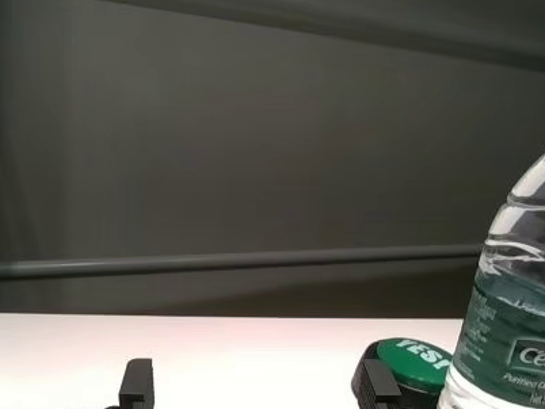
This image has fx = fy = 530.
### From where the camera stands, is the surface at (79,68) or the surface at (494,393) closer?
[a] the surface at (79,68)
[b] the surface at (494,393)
[b] the surface at (494,393)

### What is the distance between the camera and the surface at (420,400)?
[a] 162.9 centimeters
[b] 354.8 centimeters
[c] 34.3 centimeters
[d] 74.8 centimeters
[c] 34.3 centimeters

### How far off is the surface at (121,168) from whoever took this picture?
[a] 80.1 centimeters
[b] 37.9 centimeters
[a] 80.1 centimeters

